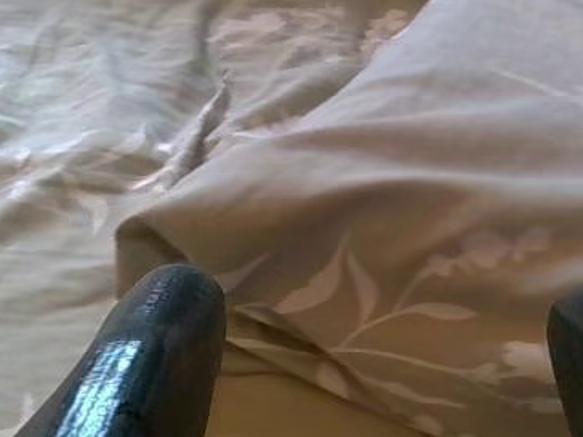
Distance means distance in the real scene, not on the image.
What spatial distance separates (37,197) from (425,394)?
10.64 inches

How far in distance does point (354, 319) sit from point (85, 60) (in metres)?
0.36

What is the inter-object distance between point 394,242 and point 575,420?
0.17 metres

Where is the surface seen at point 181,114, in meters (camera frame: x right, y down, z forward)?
(-0.079, -0.075, 0.487)

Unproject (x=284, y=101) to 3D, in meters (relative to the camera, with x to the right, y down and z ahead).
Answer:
(-0.005, -0.089, 0.507)

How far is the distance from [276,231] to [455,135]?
9.0 cm

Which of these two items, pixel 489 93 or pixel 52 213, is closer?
pixel 489 93

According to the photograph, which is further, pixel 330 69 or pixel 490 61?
pixel 330 69

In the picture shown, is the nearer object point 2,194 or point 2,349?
point 2,349

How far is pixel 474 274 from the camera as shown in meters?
0.25

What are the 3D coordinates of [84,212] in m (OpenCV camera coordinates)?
(-0.125, -0.003, 0.403)

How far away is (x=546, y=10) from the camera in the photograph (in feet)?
1.31

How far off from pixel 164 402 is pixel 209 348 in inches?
0.95

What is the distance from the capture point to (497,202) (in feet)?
0.83

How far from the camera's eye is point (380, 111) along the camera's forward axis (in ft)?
1.01

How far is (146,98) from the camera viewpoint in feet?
1.63

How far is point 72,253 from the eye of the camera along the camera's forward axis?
1.244 ft

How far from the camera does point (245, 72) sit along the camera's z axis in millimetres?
539

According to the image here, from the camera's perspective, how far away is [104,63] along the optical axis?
532 mm

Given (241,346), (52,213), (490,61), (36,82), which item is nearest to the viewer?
(241,346)

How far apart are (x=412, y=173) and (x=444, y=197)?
18 mm

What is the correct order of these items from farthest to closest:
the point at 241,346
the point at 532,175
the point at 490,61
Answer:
the point at 490,61 → the point at 241,346 → the point at 532,175

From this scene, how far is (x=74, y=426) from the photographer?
2.47 inches
